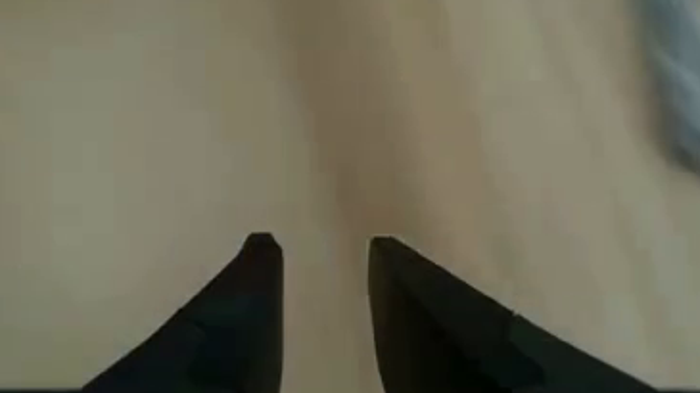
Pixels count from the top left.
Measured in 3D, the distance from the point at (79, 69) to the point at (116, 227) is 4.9 centimeters.
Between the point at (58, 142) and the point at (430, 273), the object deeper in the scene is the point at (58, 142).
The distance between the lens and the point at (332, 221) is 18.8 centimeters.
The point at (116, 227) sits 17.3 centimeters from the camera.
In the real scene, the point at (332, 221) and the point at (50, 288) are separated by 8.2 centimeters, point to point.
